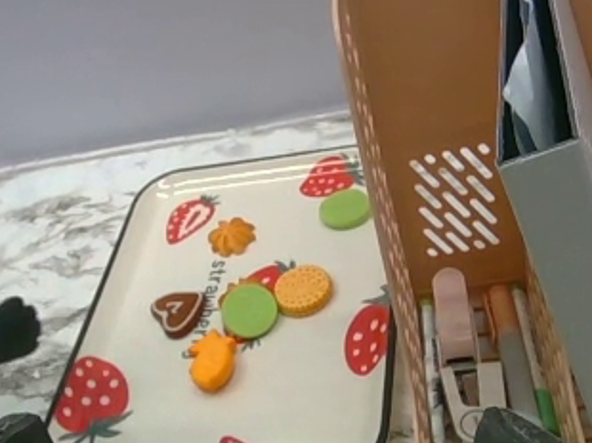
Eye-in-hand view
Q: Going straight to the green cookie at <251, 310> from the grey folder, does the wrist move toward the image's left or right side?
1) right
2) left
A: 2)
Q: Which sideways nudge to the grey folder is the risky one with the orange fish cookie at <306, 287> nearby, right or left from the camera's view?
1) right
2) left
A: 2)
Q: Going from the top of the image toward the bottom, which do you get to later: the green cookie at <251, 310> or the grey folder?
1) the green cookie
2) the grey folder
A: 1)
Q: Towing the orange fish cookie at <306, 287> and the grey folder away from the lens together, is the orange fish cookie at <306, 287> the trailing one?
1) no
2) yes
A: 1)
